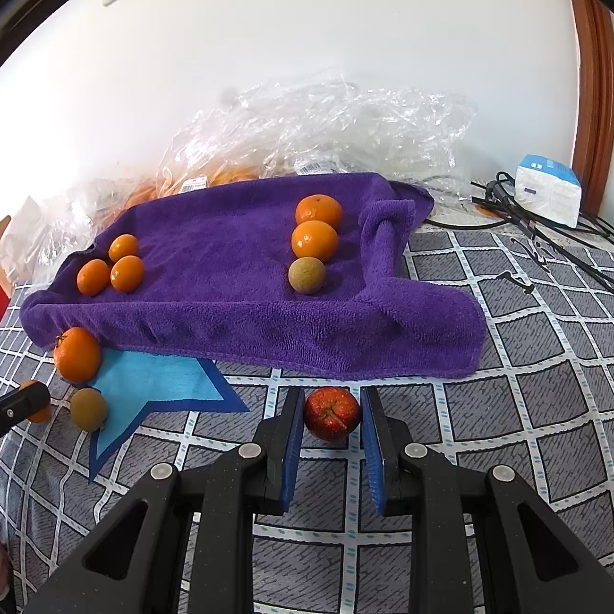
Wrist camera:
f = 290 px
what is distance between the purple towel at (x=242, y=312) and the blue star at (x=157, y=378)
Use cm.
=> 7.9cm
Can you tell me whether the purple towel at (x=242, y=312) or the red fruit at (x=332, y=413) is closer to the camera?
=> the red fruit
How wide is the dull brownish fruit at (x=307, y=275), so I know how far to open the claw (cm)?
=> 2.4cm
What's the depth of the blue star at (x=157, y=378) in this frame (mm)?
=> 157mm
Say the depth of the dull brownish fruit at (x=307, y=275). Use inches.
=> 7.2in
